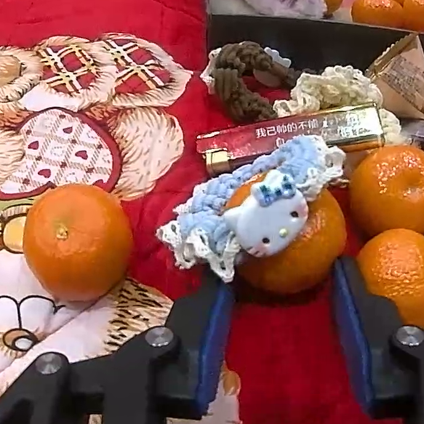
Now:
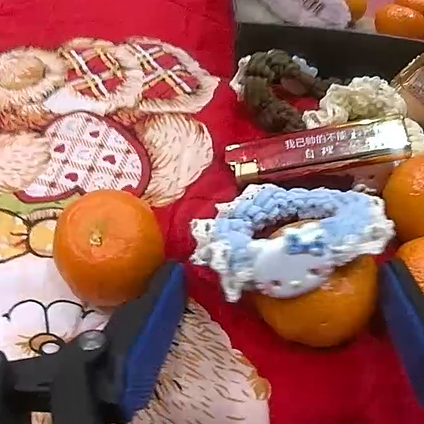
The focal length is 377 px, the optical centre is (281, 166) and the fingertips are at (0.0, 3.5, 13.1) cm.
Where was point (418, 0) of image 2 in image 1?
out of view
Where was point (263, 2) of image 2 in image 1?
out of view
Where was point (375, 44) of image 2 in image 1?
[350, 33]
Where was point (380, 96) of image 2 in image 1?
[354, 86]
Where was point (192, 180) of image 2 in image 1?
[162, 173]
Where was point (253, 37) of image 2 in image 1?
[223, 28]
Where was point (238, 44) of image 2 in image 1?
[209, 36]
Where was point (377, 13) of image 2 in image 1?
[354, 3]
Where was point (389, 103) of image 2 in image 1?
[363, 93]
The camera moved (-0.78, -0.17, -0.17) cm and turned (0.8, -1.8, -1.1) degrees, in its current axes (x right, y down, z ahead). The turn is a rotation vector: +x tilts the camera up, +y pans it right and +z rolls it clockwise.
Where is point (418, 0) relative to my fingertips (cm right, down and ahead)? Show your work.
Match in image 1: out of view, so can't triangulate
Depth by eye ≈ 27.8 cm
Right of the camera ≈ 11.4 cm
Down from the camera ≈ -13.9 cm
From the fingertips = (right, down, depth) − fingertips = (11.4, -13.9, 27.8) − (0.0, 3.5, 13.1) = (11.4, -17.4, 14.7) cm
Between the fingers? no
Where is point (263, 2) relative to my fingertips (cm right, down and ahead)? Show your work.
Match in image 1: out of view, so can't triangulate
Depth by eye ≈ 23.6 cm
Right of the camera ≈ -1.3 cm
Down from the camera ≈ -11.0 cm
From the fingertips = (right, down, depth) − fingertips = (-1.3, -11.0, 23.6) − (0.0, 3.5, 13.1) = (-1.3, -14.5, 10.5) cm
Between the fingers? no
